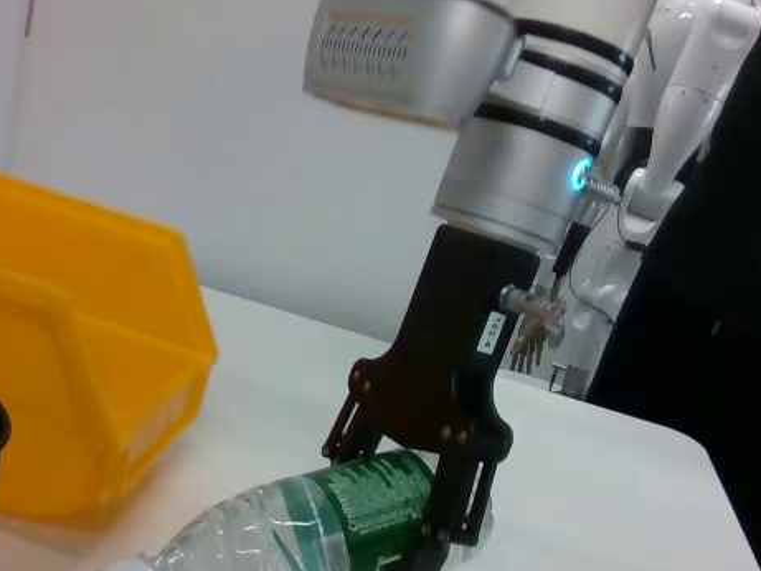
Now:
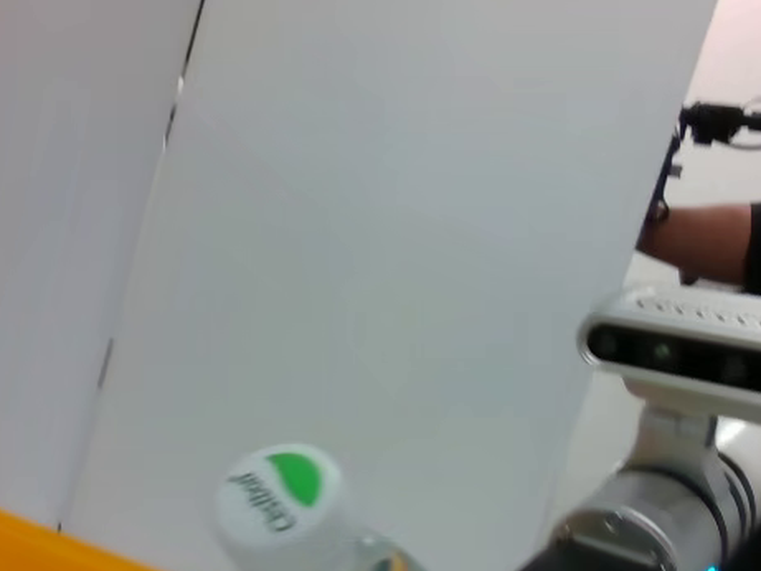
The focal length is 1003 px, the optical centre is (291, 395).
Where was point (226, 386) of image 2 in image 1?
[164, 24]
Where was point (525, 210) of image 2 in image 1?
out of view
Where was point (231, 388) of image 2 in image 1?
[170, 25]
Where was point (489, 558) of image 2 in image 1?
hidden
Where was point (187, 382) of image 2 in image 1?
[120, 20]
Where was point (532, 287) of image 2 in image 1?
out of view
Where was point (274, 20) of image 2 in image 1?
out of view
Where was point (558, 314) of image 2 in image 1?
out of view
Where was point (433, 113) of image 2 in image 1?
out of view
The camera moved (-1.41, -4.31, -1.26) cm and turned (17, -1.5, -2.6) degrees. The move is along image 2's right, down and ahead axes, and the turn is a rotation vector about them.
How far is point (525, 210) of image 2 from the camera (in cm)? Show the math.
Same point in image 1: out of view, so can't triangulate
Depth by eye ≈ 81.1 cm
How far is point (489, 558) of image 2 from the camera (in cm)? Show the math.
Same point in image 1: hidden, so can't triangulate
Depth by eye ≈ 83.6 cm
